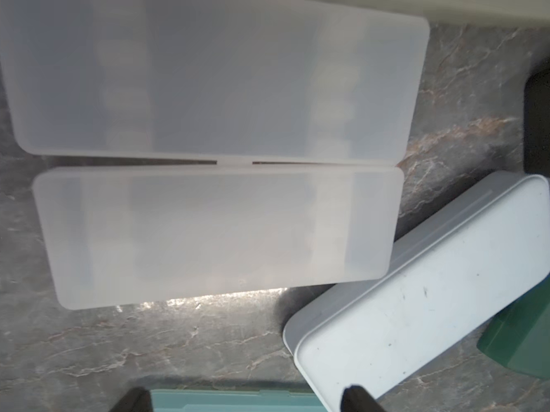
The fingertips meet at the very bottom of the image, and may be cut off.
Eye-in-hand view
With the gripper as reference, the green case seen at (531, 337) sits to the right.
The fingertips would come level with the green case seen at (531, 337) after a forward move of 110 mm.
